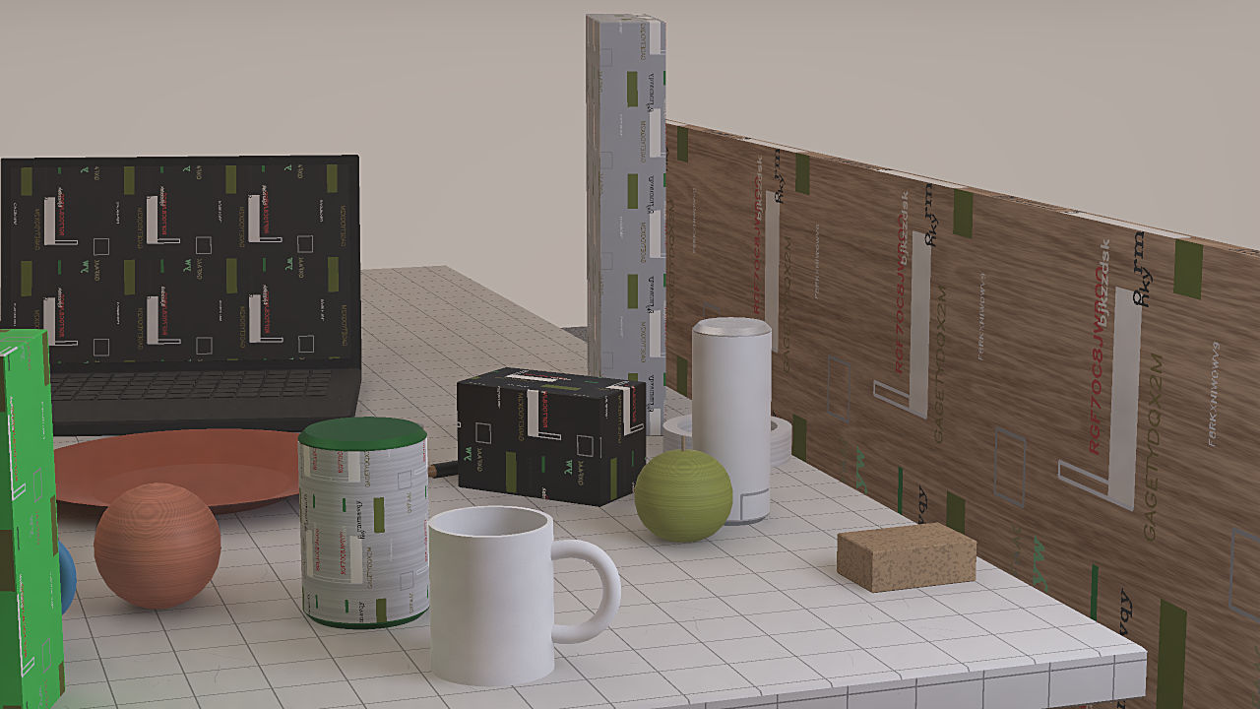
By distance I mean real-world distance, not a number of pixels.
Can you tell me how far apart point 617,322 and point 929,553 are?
1.531 feet

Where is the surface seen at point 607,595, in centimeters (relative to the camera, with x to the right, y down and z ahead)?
(-1.2, 12.8, 120.7)

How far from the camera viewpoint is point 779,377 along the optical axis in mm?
2407

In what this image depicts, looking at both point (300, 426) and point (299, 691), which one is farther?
point (300, 426)

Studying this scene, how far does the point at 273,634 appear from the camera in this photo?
4.212ft

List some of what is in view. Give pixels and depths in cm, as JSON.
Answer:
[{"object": "plate", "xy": [185, 462], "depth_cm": 168.4}]

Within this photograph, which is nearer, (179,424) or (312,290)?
(179,424)

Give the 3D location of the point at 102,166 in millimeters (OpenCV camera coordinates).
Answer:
(-467, -166, 2010)

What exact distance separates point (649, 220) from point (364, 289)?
84.4 centimetres

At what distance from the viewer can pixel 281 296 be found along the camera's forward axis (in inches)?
79.18

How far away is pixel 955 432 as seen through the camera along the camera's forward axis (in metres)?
2.021

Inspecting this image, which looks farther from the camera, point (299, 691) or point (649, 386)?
point (649, 386)

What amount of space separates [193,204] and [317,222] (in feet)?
0.362

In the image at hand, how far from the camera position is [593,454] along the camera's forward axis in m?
1.564

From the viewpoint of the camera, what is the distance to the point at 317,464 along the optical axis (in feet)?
4.195

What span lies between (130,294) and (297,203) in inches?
6.60

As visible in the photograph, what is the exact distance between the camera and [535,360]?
2.110 m

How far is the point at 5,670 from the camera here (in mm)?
1109
